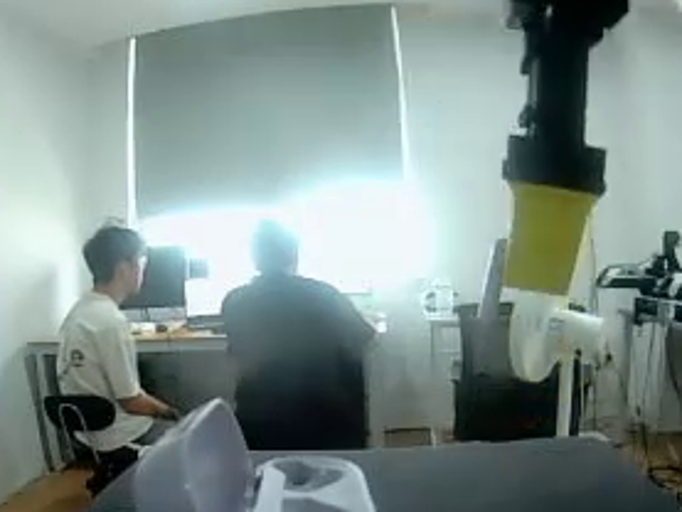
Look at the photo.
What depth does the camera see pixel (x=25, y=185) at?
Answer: around 226.8 centimeters
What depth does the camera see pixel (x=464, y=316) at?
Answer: around 174.4 centimeters
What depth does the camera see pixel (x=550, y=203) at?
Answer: around 9.9 centimeters
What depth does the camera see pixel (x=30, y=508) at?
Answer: around 175.9 centimeters
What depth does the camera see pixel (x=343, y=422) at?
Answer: around 180.1 centimeters
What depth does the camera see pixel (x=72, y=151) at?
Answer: around 268.6 centimeters
